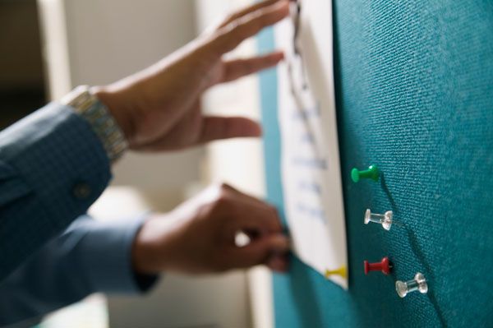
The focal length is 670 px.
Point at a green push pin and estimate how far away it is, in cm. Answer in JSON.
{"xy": [365, 173], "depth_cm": 38.4}
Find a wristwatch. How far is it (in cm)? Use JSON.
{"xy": [98, 120], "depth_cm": 49.1}
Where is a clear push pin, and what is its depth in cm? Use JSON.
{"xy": [412, 285], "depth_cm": 36.1}
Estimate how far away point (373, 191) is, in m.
0.394
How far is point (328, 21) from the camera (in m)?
0.430
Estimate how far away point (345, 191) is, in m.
0.426
